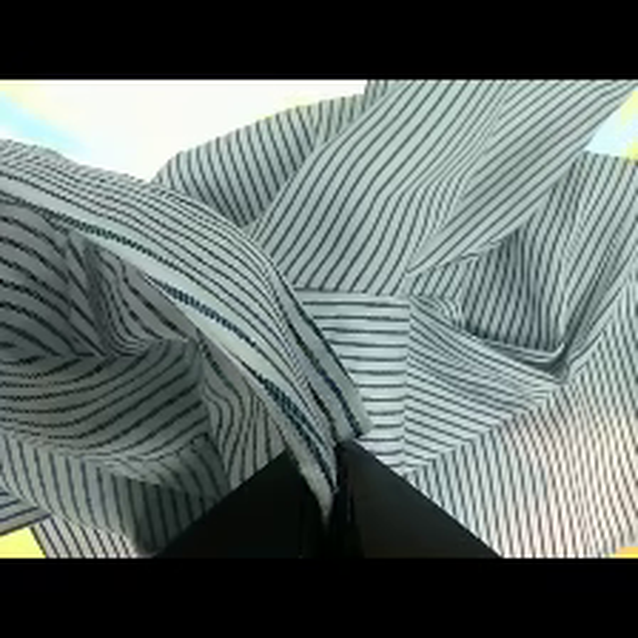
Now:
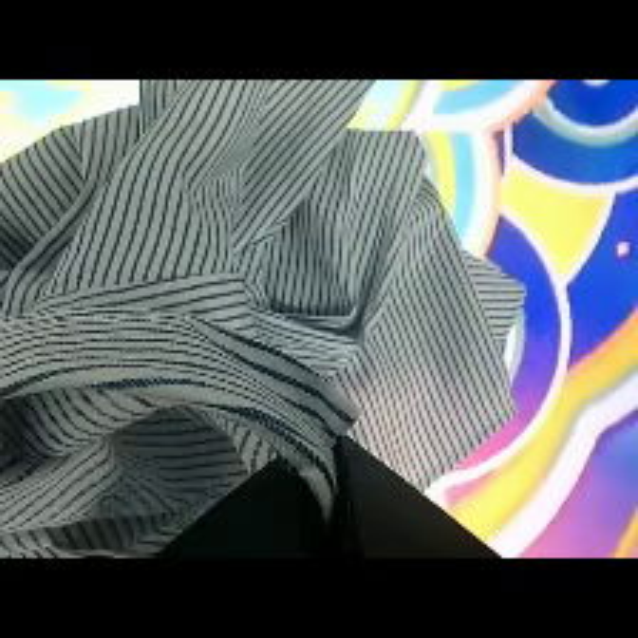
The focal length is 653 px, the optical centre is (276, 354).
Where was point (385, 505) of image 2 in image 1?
on the gripper
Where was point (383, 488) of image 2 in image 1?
on the gripper
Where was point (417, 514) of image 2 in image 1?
on the gripper
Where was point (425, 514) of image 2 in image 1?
on the gripper
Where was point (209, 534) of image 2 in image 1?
on the gripper
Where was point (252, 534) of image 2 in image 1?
on the gripper
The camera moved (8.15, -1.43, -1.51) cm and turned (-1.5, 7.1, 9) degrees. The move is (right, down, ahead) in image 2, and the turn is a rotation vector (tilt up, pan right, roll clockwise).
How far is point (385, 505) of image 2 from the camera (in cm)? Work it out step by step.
Match in image 1: it moves with the camera, so can't triangulate
Estimated depth ≈ 12.0 cm
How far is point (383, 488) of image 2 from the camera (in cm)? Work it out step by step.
Match in image 1: it moves with the camera, so can't triangulate
Estimated depth ≈ 12.9 cm
